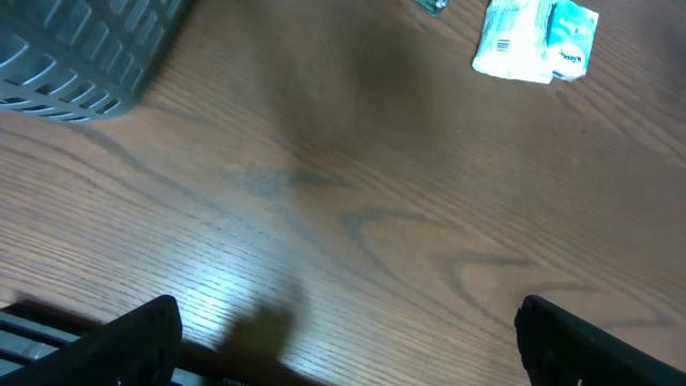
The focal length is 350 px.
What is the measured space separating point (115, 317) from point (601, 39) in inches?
23.42

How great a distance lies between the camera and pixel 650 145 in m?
0.42

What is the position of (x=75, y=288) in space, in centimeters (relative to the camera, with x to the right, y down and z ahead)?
(-22.6, 8.0, 28.9)

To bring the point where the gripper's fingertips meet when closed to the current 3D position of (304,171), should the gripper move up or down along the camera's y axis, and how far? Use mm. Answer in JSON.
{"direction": "up", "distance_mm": 56}

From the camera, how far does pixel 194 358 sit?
0.30m

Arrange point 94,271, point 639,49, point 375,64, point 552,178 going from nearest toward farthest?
point 94,271 < point 375,64 < point 552,178 < point 639,49

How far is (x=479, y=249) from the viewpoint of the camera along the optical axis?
0.37 meters

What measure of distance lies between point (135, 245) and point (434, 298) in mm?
286

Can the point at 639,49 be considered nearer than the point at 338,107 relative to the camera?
No

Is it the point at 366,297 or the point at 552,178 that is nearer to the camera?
the point at 366,297

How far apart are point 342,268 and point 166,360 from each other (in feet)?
0.83

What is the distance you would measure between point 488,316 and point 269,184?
26.5 centimetres

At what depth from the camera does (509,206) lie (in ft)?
1.24

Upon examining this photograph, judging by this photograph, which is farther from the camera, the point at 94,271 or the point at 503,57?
the point at 503,57

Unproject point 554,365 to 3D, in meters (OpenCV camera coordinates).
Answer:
(0.049, 0.040, 0.080)

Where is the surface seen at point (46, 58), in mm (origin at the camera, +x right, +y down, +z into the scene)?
(-144, -65, 166)

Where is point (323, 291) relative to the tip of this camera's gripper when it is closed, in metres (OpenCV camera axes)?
(-0.020, 0.059, 0.236)

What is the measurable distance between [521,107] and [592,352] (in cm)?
37.4

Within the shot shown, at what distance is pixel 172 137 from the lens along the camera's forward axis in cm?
31.0

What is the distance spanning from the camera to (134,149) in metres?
0.30

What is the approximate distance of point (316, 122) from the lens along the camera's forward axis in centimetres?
33.8

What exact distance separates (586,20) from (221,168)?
409mm

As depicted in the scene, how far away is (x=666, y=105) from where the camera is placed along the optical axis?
428 millimetres

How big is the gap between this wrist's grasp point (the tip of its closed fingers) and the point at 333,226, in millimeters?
241

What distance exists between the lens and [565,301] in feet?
1.27

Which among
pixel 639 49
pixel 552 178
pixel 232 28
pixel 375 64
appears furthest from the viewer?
pixel 639 49

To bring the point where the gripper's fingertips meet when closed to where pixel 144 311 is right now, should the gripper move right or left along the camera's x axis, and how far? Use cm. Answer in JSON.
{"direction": "left", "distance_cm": 4.6}
